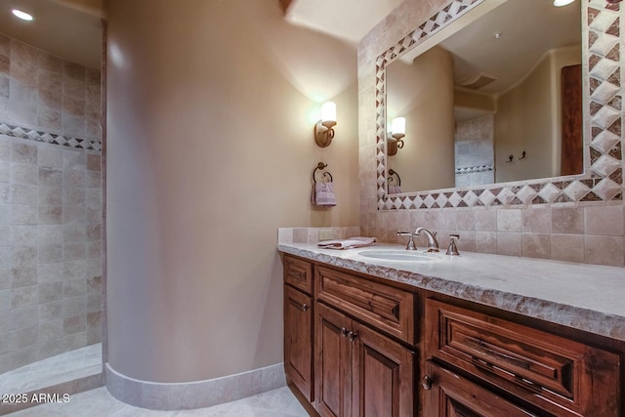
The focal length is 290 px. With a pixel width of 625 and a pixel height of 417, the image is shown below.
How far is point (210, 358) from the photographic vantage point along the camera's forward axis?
1.68 m

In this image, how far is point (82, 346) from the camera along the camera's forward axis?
95.3 inches

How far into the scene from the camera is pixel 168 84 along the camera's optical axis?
1.65m

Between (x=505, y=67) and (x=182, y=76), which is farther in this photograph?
(x=182, y=76)

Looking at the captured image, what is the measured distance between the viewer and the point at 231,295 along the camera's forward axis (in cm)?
173

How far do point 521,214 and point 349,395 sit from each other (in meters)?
1.04

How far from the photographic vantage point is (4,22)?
1.95 m

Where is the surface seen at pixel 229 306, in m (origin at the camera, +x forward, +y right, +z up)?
(1.72, -0.50, -0.58)

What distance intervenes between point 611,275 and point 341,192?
148cm

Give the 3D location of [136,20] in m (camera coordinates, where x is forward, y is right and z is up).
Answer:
(1.69, -1.03, 1.10)

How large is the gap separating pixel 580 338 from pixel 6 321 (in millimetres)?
3158

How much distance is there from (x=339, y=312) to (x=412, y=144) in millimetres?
1149

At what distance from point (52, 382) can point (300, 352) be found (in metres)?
1.58

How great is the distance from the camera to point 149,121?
5.42 ft

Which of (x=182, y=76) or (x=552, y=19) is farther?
(x=182, y=76)

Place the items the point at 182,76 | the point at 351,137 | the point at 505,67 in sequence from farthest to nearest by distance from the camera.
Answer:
the point at 351,137 → the point at 182,76 → the point at 505,67

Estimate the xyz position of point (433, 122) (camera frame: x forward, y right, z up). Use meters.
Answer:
(1.70, 0.71, 0.51)

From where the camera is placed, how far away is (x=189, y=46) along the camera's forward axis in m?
1.68

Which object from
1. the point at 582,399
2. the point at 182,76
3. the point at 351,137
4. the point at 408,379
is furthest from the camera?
the point at 351,137

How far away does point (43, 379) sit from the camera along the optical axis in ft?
6.02

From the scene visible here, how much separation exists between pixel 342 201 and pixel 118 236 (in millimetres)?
1454

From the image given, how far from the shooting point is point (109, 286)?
1.81m

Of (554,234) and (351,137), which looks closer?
(554,234)
